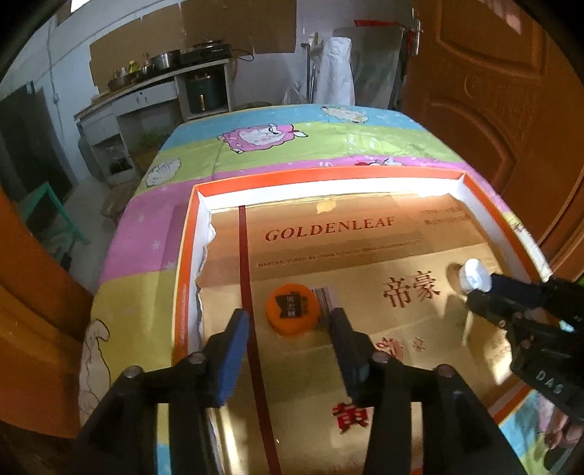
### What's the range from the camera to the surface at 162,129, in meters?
It's roughly 1.440 meters from the lens.

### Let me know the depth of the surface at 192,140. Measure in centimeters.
I'd estimate 33.0 centimeters.

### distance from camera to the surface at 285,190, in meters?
Looks like 0.198 meters.

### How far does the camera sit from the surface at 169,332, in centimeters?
Its depth is about 12.5 centimeters.

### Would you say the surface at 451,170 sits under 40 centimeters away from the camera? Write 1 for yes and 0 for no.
1

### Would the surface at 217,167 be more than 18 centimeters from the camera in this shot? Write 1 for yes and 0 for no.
1

